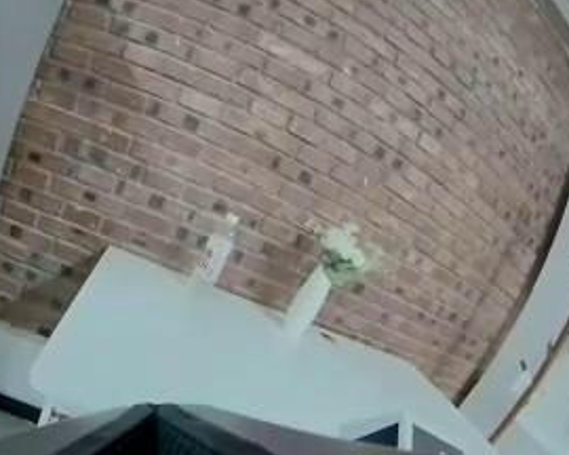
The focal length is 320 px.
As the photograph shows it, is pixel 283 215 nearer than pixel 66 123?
No

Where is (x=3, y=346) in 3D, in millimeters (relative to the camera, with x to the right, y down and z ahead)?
(-829, 376, 672)

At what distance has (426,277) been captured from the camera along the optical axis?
1249 millimetres

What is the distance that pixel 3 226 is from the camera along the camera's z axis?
2.127ft

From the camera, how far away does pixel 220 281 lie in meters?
0.938

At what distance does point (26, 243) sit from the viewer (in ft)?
2.250

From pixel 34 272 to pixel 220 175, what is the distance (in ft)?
2.018

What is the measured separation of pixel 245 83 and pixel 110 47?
0.371 metres

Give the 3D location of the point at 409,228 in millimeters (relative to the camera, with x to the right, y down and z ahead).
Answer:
(431, 1, 1162)

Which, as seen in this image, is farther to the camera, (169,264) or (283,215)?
(283,215)

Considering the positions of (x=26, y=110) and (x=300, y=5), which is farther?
(x=300, y=5)

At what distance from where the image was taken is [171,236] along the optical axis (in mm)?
853

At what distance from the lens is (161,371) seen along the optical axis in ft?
1.397

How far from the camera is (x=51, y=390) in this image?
0.852ft

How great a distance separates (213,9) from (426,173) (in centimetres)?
83.8

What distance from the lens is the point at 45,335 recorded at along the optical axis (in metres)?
0.758

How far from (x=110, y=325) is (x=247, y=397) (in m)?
0.262
